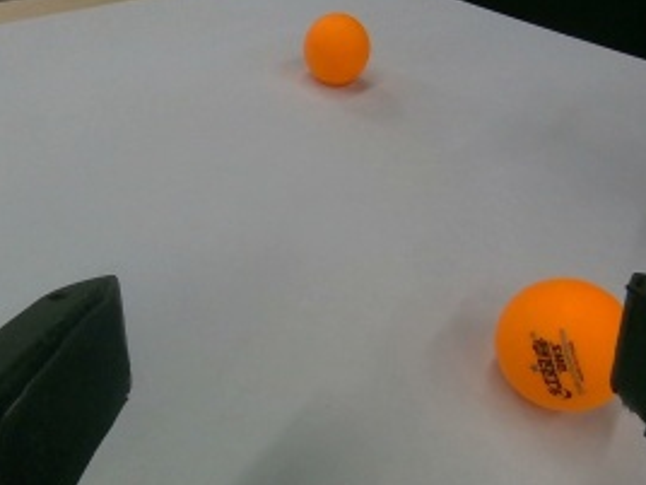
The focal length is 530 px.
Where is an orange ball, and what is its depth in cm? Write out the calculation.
Pixel: (338, 47)
Edges: (337, 13), (337, 85)
Apparent size = 85 − 13 = 72 px
Physical size ≈ 4.0 cm
Distance from the camera = focal length × physical size / apparent size = 530 × 4.0 / 72 = 29.4 cm
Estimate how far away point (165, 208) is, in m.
0.222
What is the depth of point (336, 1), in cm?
43.9
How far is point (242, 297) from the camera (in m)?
0.190
